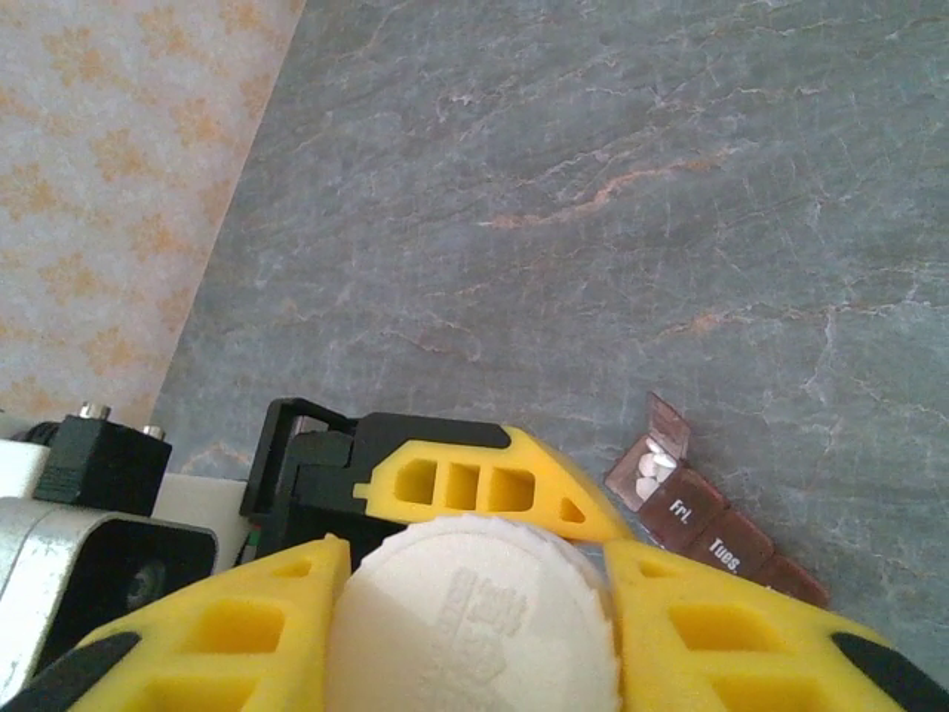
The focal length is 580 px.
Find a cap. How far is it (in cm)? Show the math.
Location: (472, 611)
Opposite edges: (334, 613), (608, 613)
Size in pixels = 608 - 334 = 274 px
True size ≈ 3.7 cm
Depth = focal length · true size / size in pixels = 580 · 3.7 / 274 = 7.8 cm
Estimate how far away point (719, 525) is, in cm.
28.1
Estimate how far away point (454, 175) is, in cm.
46.3
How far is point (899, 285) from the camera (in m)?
0.280
